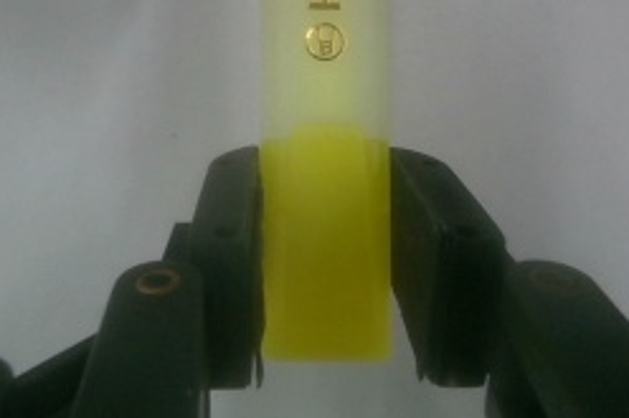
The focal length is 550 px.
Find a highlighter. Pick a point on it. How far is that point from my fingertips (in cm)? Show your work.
Where the fingertips would meet: at (322, 191), depth ≈ 11.2 cm
Highlighter: at (325, 155), depth ≈ 8.1 cm
Ahead = object depth - fingertip depth = 8.1 - 11.2 = -3.1 cm
Right of the fingertips ≈ -0.2 cm
Down from the fingertips ≈ -0.7 cm
Distance = sqrt(ahead^2 + right^2 + down^2) = sqrt((-3.1)^2 + (-0.2)^2 + (-0.7)^2) = 3.2 cm
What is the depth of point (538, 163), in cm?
15.2
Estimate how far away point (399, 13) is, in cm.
16.0
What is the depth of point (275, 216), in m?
0.081
